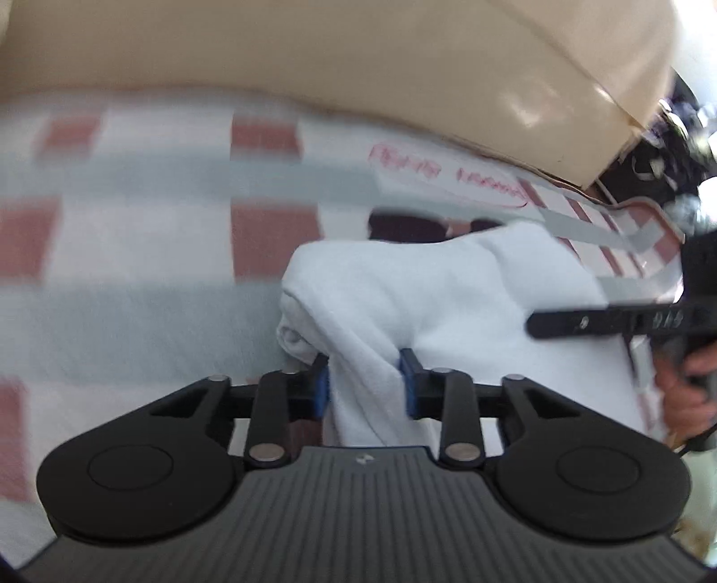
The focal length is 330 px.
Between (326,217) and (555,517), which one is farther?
(326,217)

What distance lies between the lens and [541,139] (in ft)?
1.614

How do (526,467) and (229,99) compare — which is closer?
(526,467)

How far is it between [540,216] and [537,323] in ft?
1.291

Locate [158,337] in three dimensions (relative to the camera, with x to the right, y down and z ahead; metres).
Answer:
(-0.121, 0.025, 0.169)

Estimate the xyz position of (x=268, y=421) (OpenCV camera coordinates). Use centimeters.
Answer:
(-2.3, 3.1, 7.6)

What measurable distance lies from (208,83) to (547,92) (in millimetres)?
491

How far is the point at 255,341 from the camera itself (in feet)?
0.644

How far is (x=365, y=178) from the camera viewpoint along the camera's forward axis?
364 millimetres

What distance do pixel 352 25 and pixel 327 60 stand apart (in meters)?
0.054

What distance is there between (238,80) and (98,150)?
0.180m

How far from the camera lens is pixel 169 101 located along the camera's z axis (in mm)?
297

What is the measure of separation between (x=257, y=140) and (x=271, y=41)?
0.403ft

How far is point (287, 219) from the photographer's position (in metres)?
0.275

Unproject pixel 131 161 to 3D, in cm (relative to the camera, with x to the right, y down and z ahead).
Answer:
(-21.7, -12.5, 23.8)

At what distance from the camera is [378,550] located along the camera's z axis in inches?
1.60

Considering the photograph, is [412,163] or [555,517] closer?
[555,517]

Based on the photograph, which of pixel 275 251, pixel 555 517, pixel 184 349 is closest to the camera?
pixel 555 517

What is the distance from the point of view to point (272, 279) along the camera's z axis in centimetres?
23.1

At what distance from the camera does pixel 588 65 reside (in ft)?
1.155

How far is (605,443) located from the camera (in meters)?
0.056

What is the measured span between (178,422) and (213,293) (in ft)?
0.491

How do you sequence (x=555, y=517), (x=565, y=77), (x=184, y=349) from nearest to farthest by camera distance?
(x=555, y=517), (x=184, y=349), (x=565, y=77)
